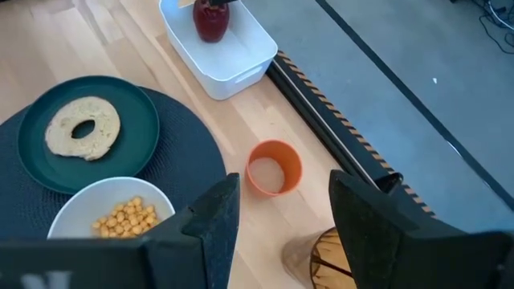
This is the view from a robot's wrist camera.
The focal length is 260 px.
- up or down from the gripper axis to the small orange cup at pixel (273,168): Down.
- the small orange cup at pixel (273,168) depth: 44 centimetres.
